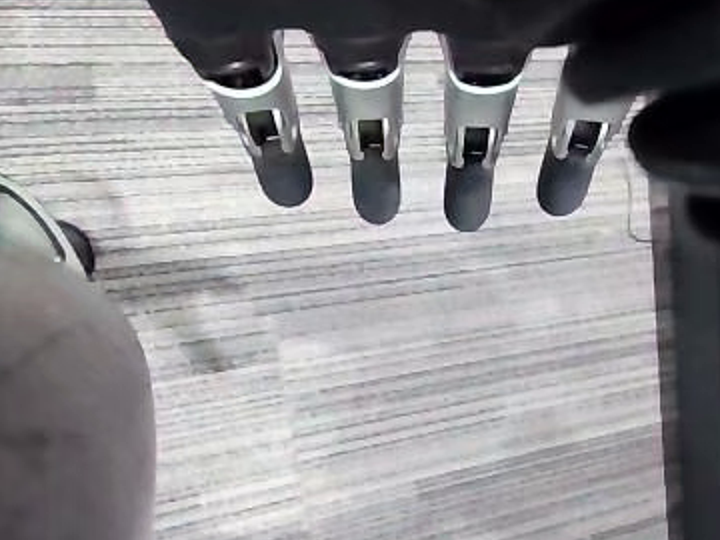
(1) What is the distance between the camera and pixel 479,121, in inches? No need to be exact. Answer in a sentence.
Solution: The z-distance from the camera to pixel 479,121 is 6 in.
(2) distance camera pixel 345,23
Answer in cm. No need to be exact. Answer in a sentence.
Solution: From the lens, pixel 345,23 is about 9 cm away.
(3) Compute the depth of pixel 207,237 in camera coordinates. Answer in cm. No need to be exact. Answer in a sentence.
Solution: The z-distance from the camera to pixel 207,237 is 61 cm.
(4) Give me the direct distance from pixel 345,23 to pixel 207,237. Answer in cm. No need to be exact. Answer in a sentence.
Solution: The segment joining pixel 345,23 and pixel 207,237 has a length of 54 cm.
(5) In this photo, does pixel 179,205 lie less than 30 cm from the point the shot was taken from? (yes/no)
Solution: no
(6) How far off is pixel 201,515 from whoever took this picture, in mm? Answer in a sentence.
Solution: Relative to the camera, pixel 201,515 sits at a depth of 592 mm.
